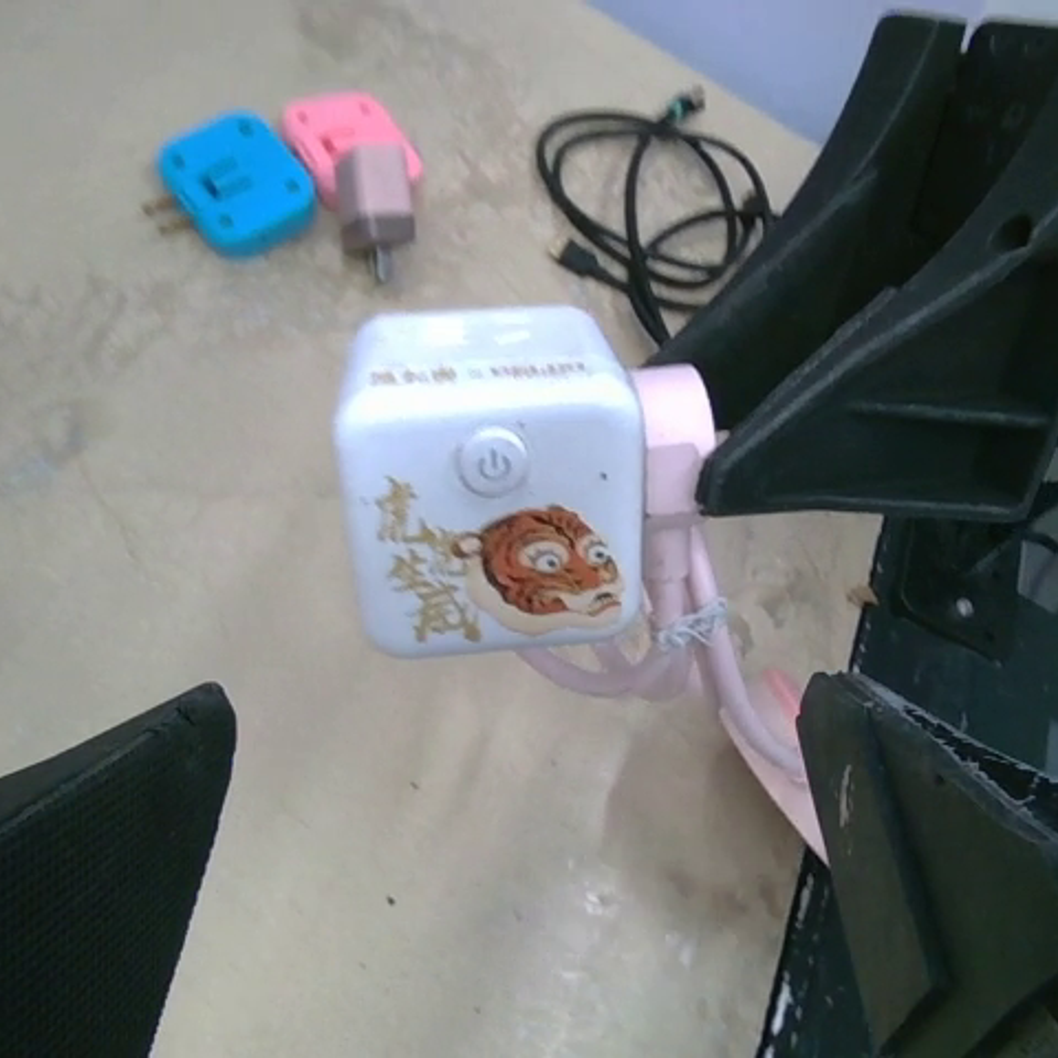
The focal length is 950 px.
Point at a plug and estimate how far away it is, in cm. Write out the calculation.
Position in the image: (371, 170)
Opposite edges: (370, 143), (382, 284)
Span in the image = √((382 - 370)² + (284 - 143)²) = 142 px
Actual span ≈ 6.4 cm
Distance from the camera = focal length × actual span / span in the image = 950 × 6.4 / 142 = 42.8 cm
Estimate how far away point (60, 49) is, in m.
0.46
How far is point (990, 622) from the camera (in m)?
0.50
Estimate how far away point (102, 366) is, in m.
0.39
